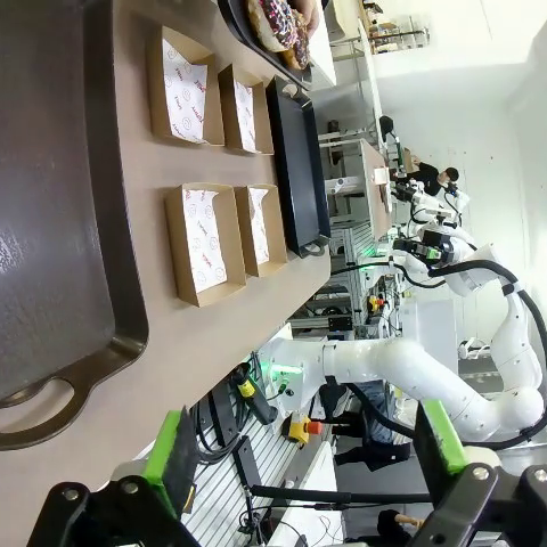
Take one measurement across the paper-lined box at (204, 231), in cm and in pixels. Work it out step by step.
True size: about 15.7 cm
Edges: (198, 183), (213, 302)
Size in pixels = sqrt((213 - 198)^2 + (302 - 183)^2) = 120 px
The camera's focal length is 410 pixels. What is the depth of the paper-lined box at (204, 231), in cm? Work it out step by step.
Distance from the camera = focal length * true size / size in pixels = 410 * 15.7 / 120 = 53.6 cm
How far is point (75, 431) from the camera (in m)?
0.301
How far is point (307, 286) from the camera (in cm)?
93.8
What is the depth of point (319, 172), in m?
1.065
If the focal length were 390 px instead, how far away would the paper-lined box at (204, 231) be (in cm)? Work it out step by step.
Distance from the camera = focal length * true size / size in pixels = 390 * 15.7 / 120 = 51.0 cm
